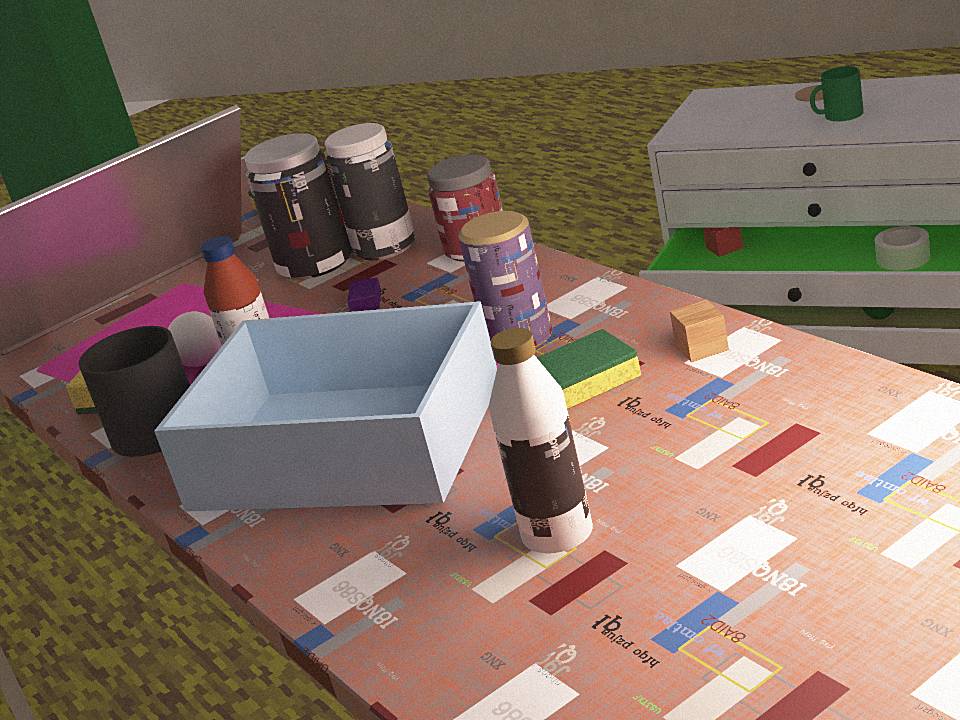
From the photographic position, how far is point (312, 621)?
105.8 centimetres

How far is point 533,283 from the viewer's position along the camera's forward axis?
1326 mm

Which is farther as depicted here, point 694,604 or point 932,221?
point 932,221

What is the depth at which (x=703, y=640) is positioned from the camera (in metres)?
0.95

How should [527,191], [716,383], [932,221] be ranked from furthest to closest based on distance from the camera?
[527,191], [932,221], [716,383]

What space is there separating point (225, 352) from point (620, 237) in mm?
2607

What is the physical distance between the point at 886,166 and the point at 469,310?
1803 millimetres

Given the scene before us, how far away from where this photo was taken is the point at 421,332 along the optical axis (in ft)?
4.27

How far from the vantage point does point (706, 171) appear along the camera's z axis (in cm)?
302.5

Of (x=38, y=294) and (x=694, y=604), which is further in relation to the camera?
(x=38, y=294)

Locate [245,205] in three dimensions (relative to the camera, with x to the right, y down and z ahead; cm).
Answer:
(-30.6, -20.2, 187.7)

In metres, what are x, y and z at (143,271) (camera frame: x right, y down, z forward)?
(-0.395, -0.104, 1.690)

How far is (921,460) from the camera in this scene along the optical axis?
106.7cm

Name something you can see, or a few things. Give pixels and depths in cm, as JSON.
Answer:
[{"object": "mug", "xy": [134, 387], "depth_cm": 130.5}, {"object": "jar", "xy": [297, 206], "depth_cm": 157.2}]

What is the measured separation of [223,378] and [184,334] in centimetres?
16.3

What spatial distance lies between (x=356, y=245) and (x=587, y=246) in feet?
7.37

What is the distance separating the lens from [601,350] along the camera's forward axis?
49.87 inches

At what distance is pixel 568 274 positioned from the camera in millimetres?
1480
